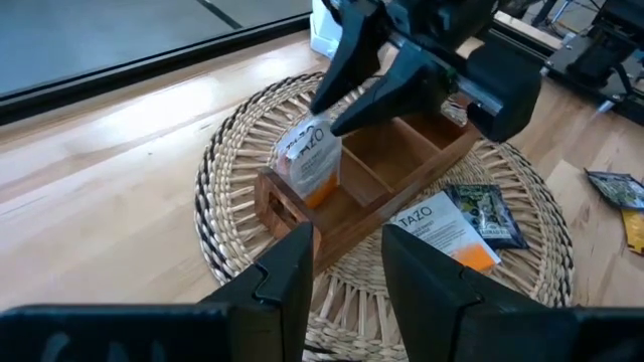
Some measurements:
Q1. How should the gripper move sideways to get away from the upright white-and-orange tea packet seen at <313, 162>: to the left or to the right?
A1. right

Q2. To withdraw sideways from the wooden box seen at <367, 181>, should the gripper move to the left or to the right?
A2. left

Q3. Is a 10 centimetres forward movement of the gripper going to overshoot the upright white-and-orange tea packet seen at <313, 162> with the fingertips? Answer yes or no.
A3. no

